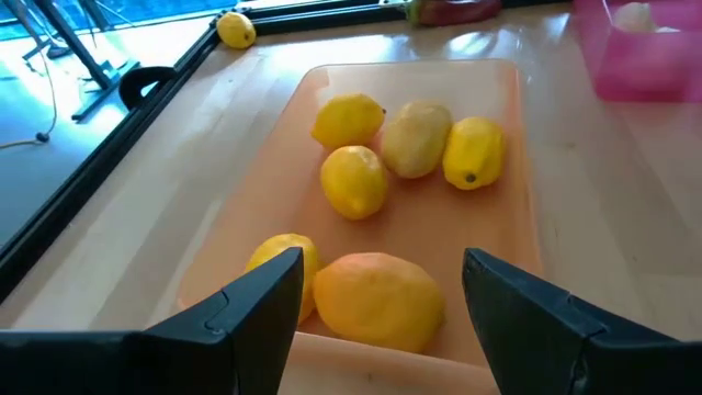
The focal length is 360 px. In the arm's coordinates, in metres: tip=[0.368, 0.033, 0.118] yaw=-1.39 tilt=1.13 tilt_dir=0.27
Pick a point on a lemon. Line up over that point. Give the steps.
Lemon: pixel (352, 175)
Going straight down, the gripper lands at: (404, 351)
Gap right in the image ≈ -0.026 m
Gap up in the image ≈ 0.130 m
Image right, in the arm's axes = (cos(yaw), sin(yaw)) = (cos(-1.39), sin(-1.39)) = (0.180, -0.984)
Image up, in the arm's axes = (-sin(yaw), cos(yaw)) = (0.984, 0.180)
Move = gap right × image right + gap up × image up = -0.026 × (0.180, -0.984) + 0.130 × (0.984, 0.180) = (0.123, 0.049) m
Target = tip + move = (0.368, 0.033) + (0.123, 0.049) = (0.491, 0.082) m
Length of the move = √(0.123² + 0.049²) = 0.132 m
Lined up before moving (within 0.02 m)? 0.132 ≥ 0.02, so no
